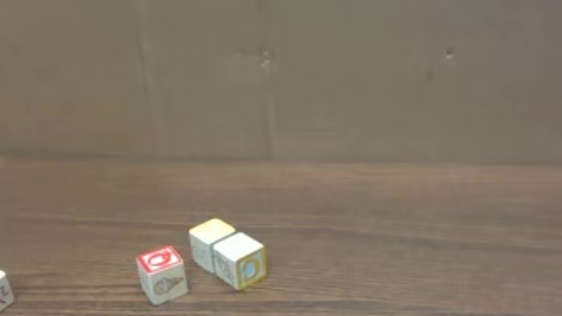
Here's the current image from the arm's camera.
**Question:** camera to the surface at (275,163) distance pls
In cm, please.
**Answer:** 65.4cm

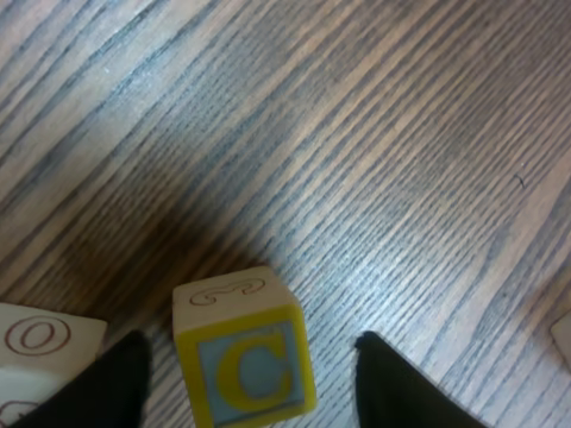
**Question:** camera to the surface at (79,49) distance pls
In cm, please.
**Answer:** 9.3cm

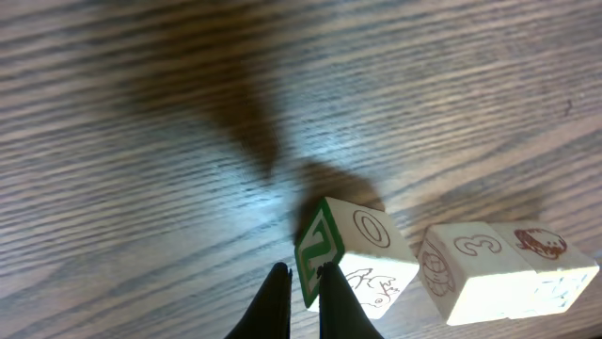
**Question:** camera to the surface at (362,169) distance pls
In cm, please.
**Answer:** 11.4cm

